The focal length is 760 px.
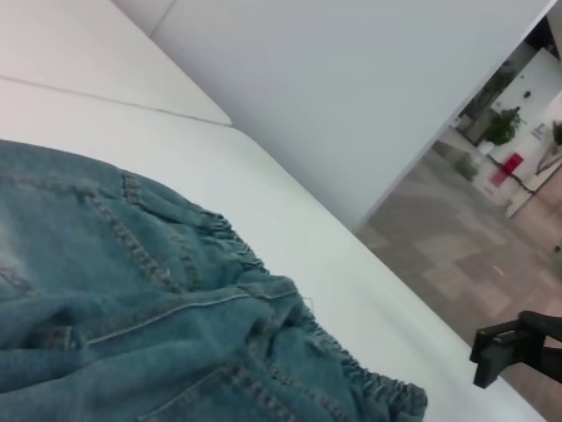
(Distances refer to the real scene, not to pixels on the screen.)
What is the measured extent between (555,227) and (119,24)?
445.0 centimetres

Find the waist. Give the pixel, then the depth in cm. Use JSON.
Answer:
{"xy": [349, 371], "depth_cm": 51.4}

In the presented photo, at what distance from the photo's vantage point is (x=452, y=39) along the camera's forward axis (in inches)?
36.25

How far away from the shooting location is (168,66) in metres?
0.962

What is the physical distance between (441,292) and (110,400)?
2762mm

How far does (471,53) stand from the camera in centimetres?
91.4

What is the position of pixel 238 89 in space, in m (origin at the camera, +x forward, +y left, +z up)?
(1.020, 0.056, 0.160)

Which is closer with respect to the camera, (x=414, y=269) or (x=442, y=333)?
(x=442, y=333)

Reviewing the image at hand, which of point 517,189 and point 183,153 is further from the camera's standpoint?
point 517,189

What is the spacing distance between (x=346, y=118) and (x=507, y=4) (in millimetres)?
231

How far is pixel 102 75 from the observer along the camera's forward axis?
2.509 ft

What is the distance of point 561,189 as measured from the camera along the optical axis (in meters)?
4.929

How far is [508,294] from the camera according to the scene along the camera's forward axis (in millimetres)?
3717

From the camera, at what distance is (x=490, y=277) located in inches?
147.84

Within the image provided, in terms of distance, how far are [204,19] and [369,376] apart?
658 mm

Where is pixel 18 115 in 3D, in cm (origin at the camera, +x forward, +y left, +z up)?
(56.6, 18.8, 6.8)

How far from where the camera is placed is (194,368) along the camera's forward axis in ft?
1.274
